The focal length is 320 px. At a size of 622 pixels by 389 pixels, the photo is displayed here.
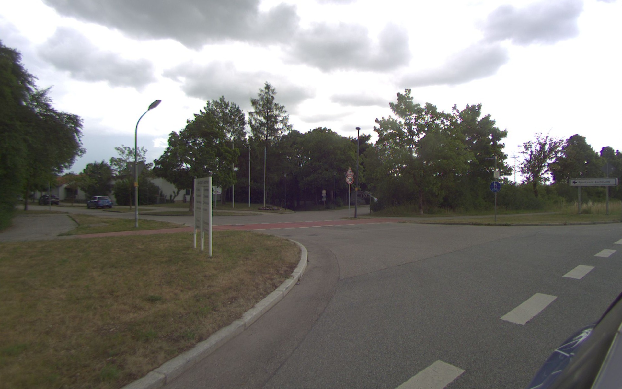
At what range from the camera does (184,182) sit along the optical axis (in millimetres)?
25939

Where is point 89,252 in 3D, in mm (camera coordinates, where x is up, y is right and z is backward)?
(-1381, -5053, -7491)

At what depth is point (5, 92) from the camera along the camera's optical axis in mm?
14584

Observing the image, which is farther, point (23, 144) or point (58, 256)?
point (23, 144)

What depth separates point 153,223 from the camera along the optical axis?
1685 centimetres

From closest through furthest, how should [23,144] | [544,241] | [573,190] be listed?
[544,241] < [23,144] < [573,190]

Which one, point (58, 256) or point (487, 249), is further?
point (487, 249)

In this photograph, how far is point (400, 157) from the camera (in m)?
28.8

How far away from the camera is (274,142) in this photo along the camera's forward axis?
42.0m

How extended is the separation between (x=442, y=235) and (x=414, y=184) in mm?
20106

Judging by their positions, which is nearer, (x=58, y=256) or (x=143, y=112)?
(x=58, y=256)

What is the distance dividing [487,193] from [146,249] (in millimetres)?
31064

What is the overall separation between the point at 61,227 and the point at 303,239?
45.3 feet

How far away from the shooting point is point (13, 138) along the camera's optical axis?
1411 cm

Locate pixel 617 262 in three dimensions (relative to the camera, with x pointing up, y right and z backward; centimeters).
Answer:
(-145, 650, -673)

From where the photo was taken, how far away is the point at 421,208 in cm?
2607

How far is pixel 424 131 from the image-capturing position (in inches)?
1049

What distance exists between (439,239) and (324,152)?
40331 millimetres

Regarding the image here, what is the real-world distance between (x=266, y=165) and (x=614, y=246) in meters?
36.6

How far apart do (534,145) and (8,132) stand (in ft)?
148

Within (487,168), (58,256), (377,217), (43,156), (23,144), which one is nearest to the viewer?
(58,256)

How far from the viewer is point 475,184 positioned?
3042 cm

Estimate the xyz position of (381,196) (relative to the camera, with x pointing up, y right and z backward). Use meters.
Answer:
(-0.52, 6.73, -29.06)
